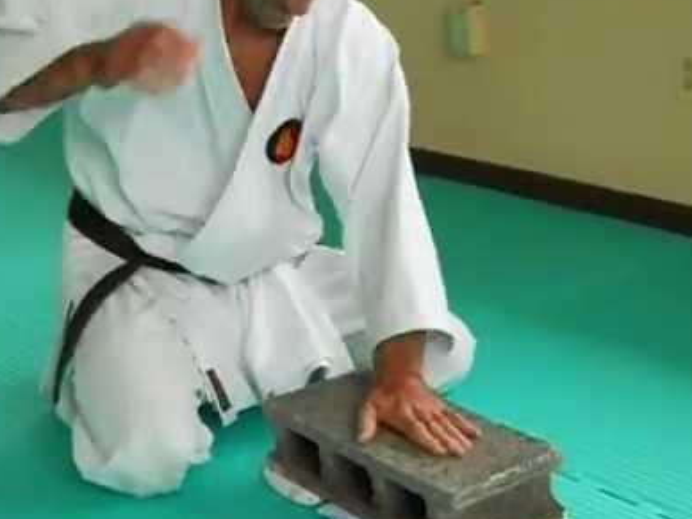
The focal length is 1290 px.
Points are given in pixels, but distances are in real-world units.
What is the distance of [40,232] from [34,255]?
23 cm

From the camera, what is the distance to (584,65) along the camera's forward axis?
3.47 m

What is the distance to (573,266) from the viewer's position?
307 centimetres

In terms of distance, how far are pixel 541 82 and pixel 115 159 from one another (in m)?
1.79

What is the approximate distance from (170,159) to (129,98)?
0.39 ft

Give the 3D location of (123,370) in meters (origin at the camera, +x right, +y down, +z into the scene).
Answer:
(-0.36, 0.18, 2.08)

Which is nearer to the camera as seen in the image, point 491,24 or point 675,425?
point 675,425

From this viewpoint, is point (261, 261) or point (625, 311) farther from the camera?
point (625, 311)

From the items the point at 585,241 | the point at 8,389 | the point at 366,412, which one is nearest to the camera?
the point at 366,412

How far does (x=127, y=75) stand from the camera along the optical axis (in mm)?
1762

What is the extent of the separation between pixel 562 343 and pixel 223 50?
989 mm

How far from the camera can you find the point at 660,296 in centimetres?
284

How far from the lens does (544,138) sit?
143 inches

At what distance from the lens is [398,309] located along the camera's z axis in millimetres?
2005

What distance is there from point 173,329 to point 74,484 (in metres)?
0.30

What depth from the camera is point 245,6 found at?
1.99 metres

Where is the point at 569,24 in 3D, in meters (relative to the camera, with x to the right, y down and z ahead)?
(0.60, -0.64, 3.49)

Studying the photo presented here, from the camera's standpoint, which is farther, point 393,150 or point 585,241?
point 585,241

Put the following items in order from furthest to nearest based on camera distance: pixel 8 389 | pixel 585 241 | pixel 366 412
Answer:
1. pixel 585 241
2. pixel 8 389
3. pixel 366 412

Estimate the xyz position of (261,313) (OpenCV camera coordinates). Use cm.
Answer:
(-15, 9, 225)

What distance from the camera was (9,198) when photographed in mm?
3924

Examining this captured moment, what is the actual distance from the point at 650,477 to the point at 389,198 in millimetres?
594

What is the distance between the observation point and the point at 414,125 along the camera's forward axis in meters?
4.09
